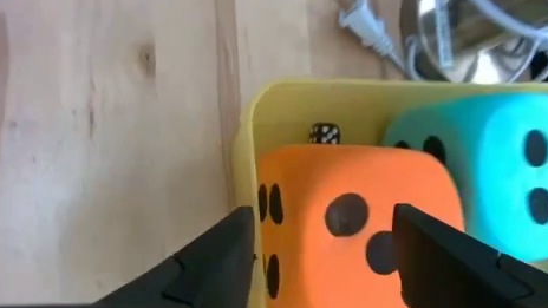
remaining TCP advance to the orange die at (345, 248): 1.2 in
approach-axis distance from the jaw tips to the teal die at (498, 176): 2.5 in
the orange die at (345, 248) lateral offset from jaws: right by 0.3 in
